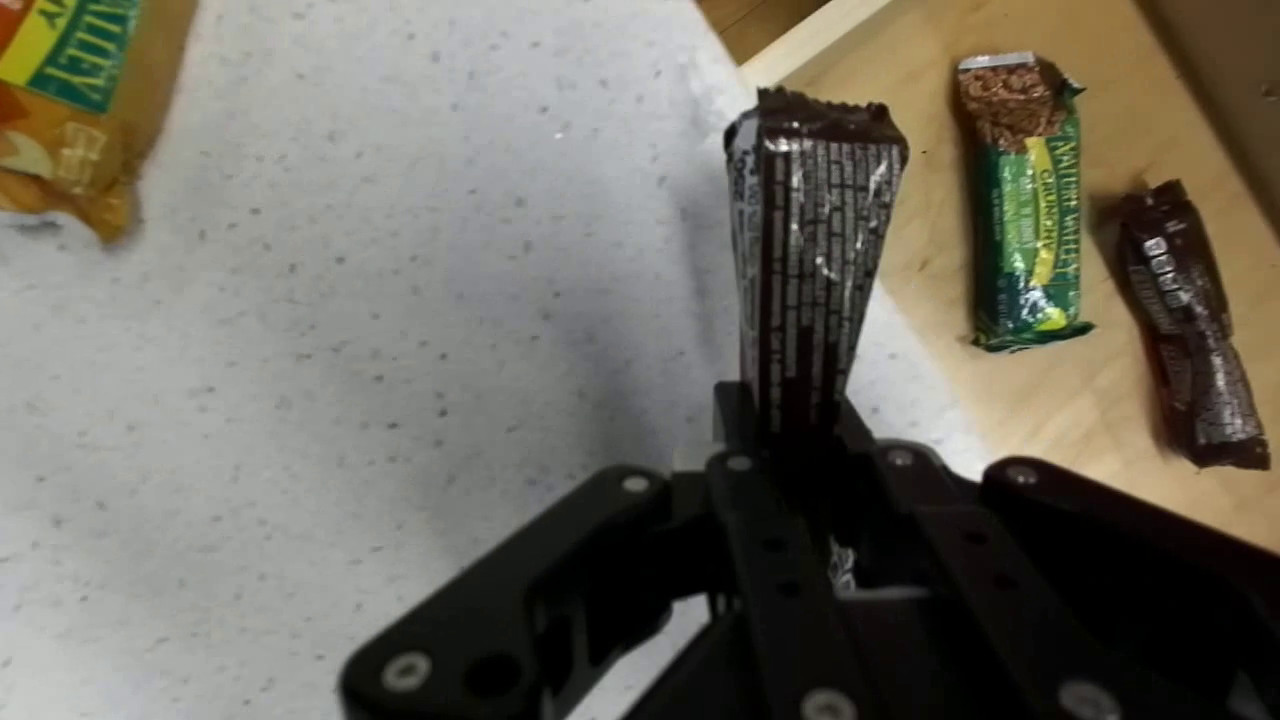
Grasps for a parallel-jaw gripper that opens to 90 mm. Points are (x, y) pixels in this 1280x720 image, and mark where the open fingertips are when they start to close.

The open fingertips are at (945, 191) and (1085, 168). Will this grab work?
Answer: Yes

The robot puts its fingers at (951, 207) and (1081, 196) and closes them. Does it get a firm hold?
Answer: Yes

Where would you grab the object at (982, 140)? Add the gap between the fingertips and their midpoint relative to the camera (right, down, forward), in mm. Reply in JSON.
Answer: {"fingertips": [[932, 213], [1101, 200]], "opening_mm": 80, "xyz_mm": [175, -69, 346]}

